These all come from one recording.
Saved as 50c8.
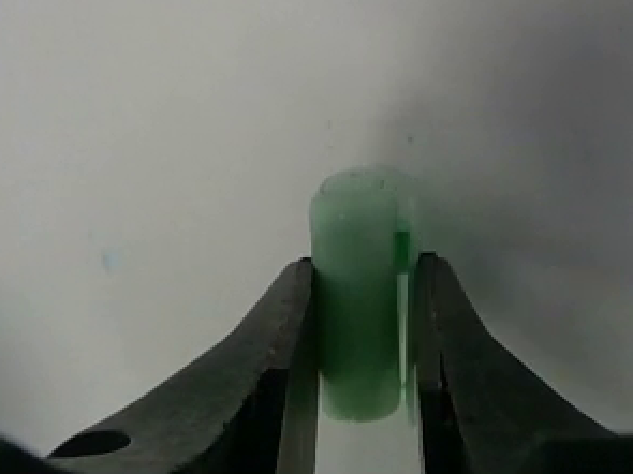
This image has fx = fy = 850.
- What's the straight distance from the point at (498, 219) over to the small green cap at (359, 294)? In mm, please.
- 36 mm.
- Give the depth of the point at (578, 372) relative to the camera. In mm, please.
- 144 mm.
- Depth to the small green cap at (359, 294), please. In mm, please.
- 124 mm.
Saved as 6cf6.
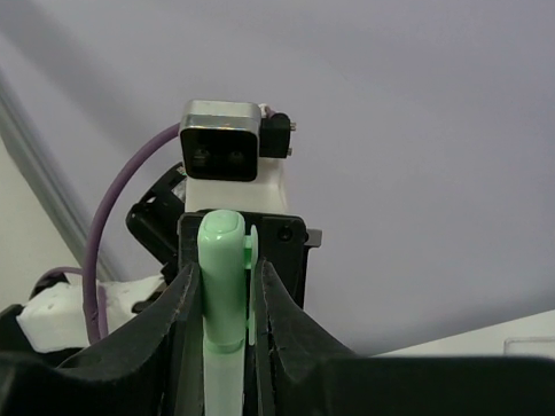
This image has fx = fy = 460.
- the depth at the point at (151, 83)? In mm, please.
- 634 mm.
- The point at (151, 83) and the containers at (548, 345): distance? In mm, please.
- 584 mm.
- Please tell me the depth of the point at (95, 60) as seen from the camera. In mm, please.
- 647 mm.
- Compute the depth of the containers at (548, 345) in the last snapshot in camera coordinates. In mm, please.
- 494 mm.
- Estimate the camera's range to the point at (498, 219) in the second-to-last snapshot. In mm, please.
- 146 mm.
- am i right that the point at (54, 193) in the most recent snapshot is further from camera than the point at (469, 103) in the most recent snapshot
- Yep.
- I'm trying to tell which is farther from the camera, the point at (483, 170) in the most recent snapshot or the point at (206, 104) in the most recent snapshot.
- The point at (483, 170) in the most recent snapshot.
